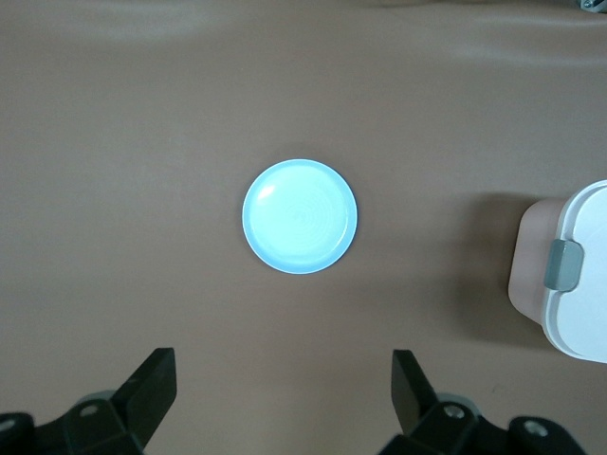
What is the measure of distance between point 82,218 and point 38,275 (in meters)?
0.125

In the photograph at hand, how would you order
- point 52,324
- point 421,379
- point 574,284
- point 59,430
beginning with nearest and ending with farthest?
point 59,430, point 421,379, point 574,284, point 52,324

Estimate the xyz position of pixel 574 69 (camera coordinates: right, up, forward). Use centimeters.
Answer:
(43.7, 26.4, 59.5)

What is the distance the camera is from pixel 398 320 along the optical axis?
62.6 centimetres

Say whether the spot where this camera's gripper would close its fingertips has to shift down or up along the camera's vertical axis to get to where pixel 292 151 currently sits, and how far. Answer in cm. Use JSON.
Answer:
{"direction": "up", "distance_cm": 19.4}

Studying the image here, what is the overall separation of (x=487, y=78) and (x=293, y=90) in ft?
1.039

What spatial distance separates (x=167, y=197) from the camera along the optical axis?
0.608 metres

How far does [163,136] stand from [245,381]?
435mm

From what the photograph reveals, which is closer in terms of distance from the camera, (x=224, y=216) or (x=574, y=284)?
(x=574, y=284)

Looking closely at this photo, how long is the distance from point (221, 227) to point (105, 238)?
0.642 feet

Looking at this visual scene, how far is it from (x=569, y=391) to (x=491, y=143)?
45.3 cm

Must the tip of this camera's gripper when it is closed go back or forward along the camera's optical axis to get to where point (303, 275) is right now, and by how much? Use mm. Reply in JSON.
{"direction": "forward", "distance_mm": 455}

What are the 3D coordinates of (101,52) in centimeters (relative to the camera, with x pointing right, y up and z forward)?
(-33.1, 28.9, 58.9)

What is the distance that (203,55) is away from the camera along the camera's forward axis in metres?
0.590

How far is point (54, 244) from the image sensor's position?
2.009ft

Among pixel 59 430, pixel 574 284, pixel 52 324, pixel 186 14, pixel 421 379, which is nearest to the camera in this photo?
pixel 59 430

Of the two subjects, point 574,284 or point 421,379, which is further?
point 574,284

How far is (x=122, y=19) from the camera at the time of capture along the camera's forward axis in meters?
0.585

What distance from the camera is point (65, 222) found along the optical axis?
0.610 meters

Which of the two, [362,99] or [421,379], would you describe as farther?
[362,99]

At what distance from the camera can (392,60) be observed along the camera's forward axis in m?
0.593

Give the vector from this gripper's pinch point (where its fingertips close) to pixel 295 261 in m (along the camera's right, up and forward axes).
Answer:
(-0.008, 0.013, 0.446)

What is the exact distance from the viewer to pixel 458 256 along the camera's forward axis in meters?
0.619

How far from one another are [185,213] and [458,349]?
1.703ft

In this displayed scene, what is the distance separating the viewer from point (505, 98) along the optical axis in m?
0.599

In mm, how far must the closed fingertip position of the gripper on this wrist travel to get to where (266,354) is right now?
491

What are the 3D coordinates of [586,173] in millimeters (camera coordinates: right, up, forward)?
(469, 96, 610)
